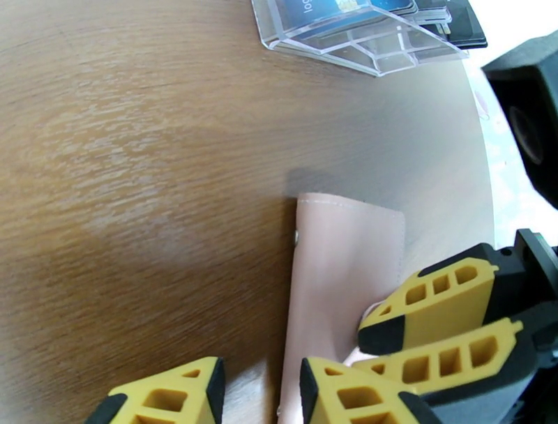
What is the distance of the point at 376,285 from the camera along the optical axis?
11.8 cm

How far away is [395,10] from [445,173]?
0.172 meters

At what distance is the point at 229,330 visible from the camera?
0.094m

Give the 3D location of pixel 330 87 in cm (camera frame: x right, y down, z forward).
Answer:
(3.1, -6.2, 12.6)

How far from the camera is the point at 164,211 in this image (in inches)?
3.23

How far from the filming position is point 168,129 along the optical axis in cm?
8.3

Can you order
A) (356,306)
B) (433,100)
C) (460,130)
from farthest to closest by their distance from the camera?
(460,130), (433,100), (356,306)

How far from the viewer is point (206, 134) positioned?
0.090 metres

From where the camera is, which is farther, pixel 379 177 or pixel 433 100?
pixel 433 100

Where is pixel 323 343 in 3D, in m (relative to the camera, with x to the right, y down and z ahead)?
(0.022, 0.047, 0.103)

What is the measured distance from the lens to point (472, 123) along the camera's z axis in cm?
31.8

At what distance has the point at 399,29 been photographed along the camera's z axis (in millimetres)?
97

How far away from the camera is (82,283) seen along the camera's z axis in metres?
0.067

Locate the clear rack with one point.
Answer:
(362, 49)

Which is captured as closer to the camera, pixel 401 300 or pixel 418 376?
pixel 418 376

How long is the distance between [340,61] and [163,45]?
3.59 inches

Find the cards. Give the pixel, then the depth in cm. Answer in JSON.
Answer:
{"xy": [457, 19], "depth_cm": 10.5}

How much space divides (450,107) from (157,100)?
0.973 feet

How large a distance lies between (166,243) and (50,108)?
5.4 cm
